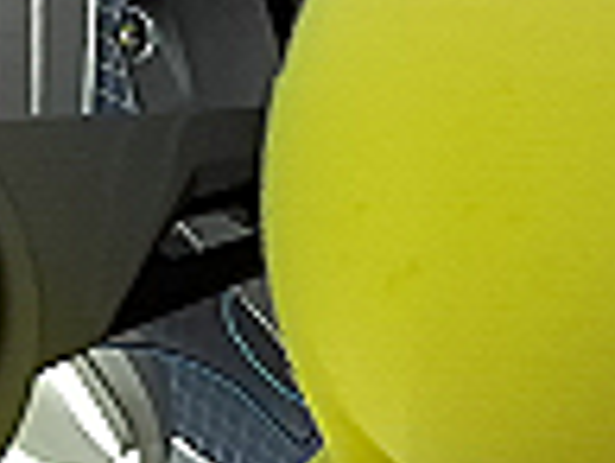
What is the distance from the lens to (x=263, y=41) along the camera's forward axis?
0.56 metres

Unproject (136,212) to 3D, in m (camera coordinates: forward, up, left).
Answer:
(0.202, 0.006, 0.059)

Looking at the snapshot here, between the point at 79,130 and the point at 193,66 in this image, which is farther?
the point at 193,66

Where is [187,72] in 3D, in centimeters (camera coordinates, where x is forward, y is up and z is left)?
(62.4, 17.0, 12.7)

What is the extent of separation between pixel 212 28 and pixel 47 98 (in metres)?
0.73

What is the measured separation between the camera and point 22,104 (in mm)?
1183

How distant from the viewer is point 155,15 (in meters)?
0.63

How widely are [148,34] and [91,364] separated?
0.37 meters

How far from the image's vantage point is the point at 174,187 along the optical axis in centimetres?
21.4

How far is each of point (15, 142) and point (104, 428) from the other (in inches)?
25.08

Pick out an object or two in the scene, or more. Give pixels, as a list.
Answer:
- bright yellow sponge [599, 244]

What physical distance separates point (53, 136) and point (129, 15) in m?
0.51

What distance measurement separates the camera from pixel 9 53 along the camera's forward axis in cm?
113.5

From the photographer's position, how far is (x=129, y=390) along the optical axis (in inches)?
26.26

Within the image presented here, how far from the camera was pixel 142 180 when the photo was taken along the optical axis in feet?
0.68

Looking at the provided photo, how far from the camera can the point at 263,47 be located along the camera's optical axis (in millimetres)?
557
